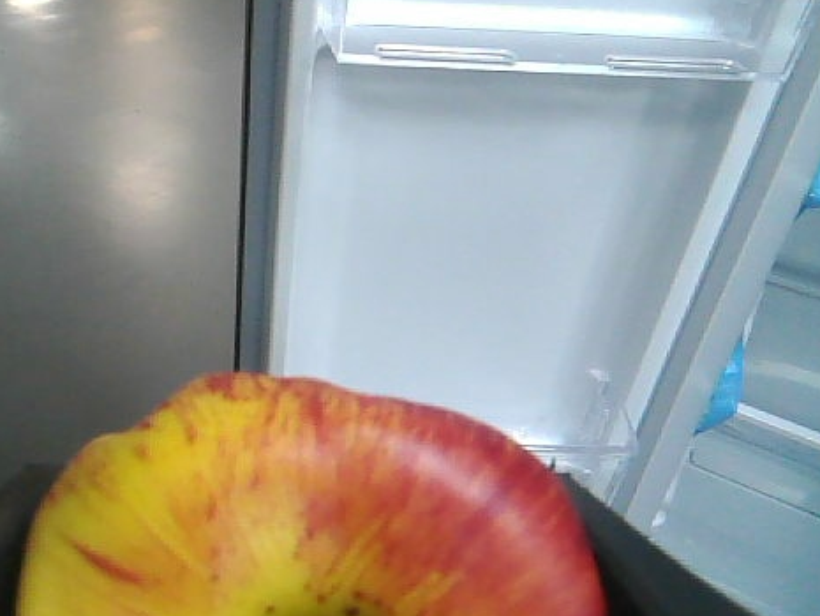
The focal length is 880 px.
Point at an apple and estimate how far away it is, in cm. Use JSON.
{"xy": [321, 574], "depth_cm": 8.9}
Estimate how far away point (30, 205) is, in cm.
248.6
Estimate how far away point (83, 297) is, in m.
2.136
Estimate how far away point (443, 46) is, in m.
0.506
